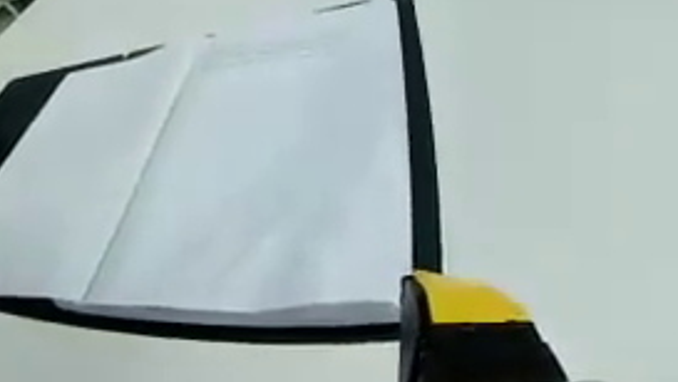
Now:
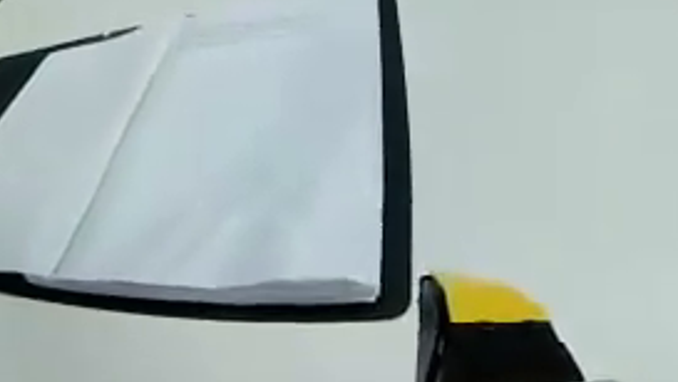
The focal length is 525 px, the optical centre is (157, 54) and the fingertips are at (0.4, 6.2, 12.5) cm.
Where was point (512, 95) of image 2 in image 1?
[534, 112]
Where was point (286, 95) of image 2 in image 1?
[312, 117]
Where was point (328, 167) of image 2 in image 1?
[356, 189]
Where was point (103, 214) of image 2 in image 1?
[131, 238]
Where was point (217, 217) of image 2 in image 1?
[248, 241]
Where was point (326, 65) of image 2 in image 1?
[350, 86]
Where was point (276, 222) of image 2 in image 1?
[308, 245]
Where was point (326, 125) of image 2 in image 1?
[353, 147]
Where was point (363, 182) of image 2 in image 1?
[392, 204]
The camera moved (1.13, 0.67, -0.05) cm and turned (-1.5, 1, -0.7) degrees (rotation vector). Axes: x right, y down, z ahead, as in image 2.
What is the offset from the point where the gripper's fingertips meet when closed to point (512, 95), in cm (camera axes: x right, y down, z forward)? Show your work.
Same point in image 1: (534, 112)
Lens distortion: too large to triangulate
Estimated depth ≈ 26.7 cm
Right of the camera ≈ 21.7 cm
Down from the camera ≈ 2.5 cm
From the fingertips = (right, down, depth) - fingertips = (21.7, 2.5, 26.7) - (0.4, 6.2, 12.5) = (21.3, -3.7, 14.2) cm
Between the fingers? no
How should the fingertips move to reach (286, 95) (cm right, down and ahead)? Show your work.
Same point in image 1: (312, 117)
Lens distortion: too large to triangulate
Estimated depth ≈ 35.2 cm
Right of the camera ≈ 8.9 cm
Down from the camera ≈ 2.8 cm
From the fingertips = (right, down, depth) - fingertips = (8.9, 2.8, 35.2) - (0.4, 6.2, 12.5) = (8.5, -3.4, 22.7) cm
Between the fingers? no
